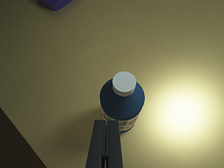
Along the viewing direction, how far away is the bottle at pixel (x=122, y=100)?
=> 8.5 inches.
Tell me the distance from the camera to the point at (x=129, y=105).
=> 8.7 inches.
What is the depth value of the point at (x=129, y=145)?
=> 11.9 inches.
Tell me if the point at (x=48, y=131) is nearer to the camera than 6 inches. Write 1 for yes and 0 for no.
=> 0
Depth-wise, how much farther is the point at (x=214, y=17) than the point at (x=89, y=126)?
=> 6.2 inches.
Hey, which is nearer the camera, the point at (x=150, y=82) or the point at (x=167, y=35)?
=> The point at (x=150, y=82).
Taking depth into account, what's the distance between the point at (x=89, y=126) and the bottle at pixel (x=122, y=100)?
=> 5.3 inches.
